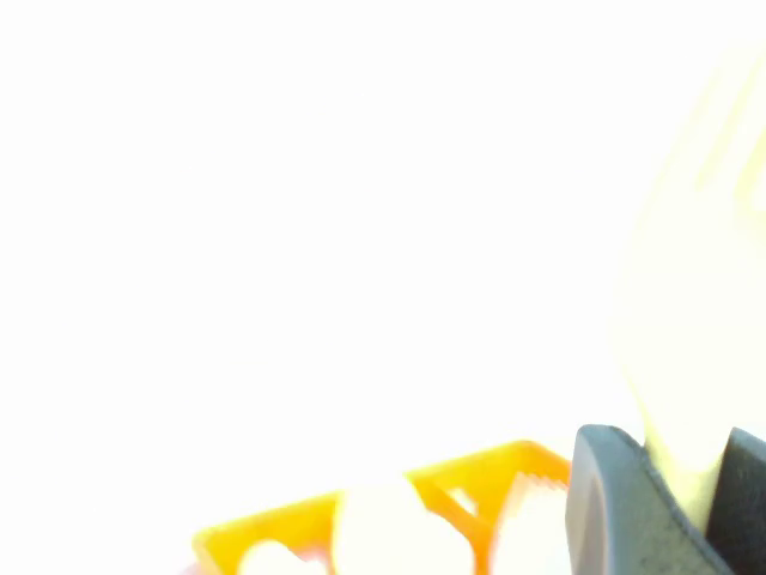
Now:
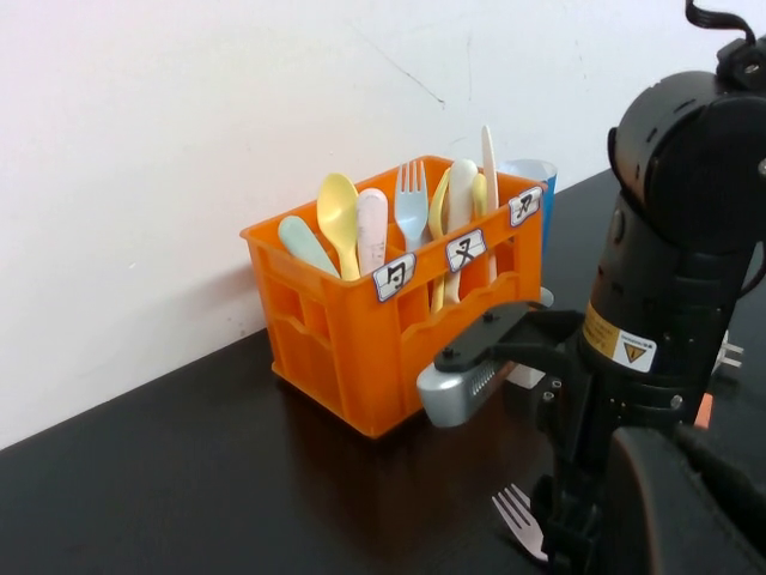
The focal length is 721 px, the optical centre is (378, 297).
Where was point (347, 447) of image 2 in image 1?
out of view
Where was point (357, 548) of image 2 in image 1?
out of view
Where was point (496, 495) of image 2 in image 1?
out of view
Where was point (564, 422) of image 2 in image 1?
out of view
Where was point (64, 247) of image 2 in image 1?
out of view
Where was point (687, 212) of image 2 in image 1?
out of view
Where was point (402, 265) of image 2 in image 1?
out of view
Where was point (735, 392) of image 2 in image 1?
out of view
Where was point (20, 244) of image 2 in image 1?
out of view
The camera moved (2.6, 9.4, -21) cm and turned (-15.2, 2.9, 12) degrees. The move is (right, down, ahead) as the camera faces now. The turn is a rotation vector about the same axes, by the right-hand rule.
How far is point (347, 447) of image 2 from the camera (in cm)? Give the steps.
Same point in image 1: out of view, so can't triangulate
Depth ≈ 52.3 cm
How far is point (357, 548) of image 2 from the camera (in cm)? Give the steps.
Same point in image 1: out of view, so can't triangulate
Depth ≈ 44.1 cm
